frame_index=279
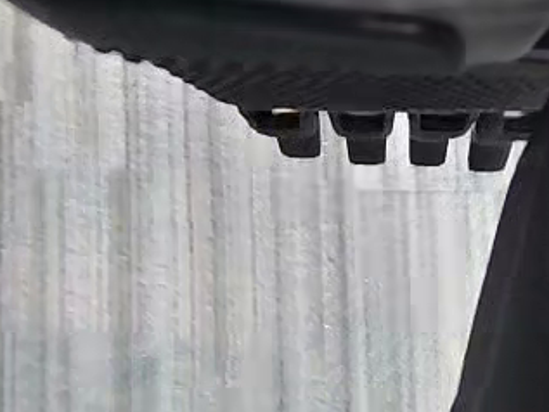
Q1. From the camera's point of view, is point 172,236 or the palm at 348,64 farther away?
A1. Point 172,236.

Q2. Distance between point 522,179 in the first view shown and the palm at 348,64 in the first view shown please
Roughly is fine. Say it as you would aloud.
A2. Three centimetres.

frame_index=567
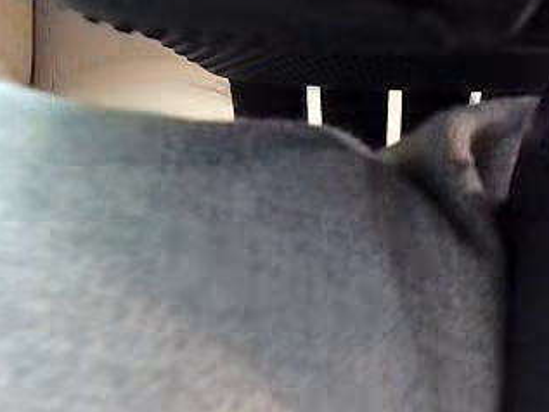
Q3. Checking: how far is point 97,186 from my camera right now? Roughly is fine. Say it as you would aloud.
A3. Seven centimetres.

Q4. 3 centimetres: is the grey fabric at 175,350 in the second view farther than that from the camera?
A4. Yes.

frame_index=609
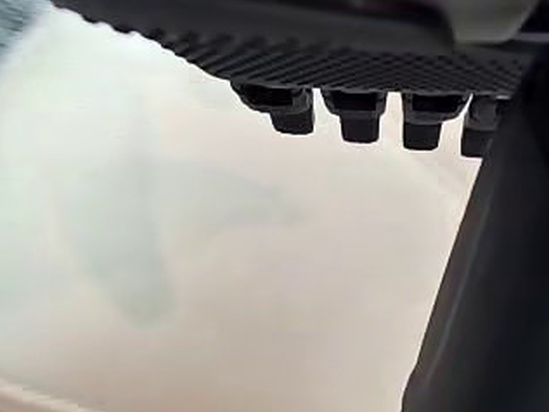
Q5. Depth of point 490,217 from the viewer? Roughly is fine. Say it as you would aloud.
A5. Six centimetres.

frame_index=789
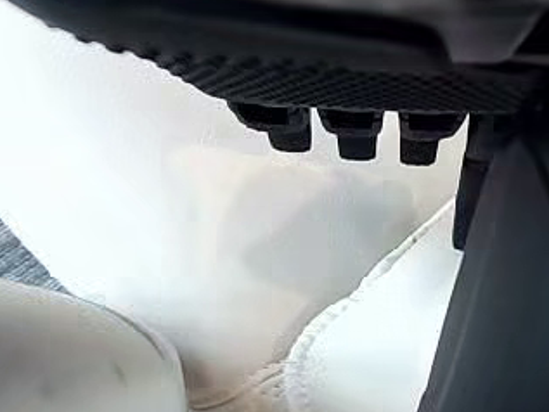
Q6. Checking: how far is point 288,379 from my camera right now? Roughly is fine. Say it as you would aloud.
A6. Twenty centimetres.

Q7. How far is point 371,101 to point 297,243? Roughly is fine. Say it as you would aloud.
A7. Fourteen centimetres.

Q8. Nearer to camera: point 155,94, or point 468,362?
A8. Point 468,362.

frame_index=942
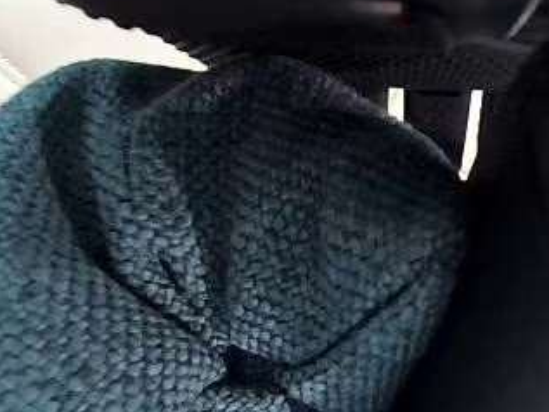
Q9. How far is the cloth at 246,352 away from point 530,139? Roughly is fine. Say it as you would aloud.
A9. Four centimetres.

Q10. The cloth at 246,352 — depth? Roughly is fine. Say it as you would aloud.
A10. Six centimetres.

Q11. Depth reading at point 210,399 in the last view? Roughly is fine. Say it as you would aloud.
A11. Six centimetres.

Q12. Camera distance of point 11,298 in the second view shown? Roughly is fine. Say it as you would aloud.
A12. Six centimetres.

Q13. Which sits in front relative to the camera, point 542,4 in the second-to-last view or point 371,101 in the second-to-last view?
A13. Point 542,4 in the second-to-last view.

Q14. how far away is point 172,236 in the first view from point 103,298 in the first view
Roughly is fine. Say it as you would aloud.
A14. Nine centimetres.

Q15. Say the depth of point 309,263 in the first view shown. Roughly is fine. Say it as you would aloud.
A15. Fifty-eight centimetres.

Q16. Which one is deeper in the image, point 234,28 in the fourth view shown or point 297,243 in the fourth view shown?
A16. Point 297,243 in the fourth view shown.

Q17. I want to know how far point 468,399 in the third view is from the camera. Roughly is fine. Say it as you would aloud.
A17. Six centimetres.

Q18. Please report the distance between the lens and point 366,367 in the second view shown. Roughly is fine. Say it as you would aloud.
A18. Six centimetres.

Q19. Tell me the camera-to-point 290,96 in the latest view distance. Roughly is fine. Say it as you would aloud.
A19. Six centimetres.

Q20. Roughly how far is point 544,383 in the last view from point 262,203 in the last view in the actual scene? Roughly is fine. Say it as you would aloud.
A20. Three centimetres.

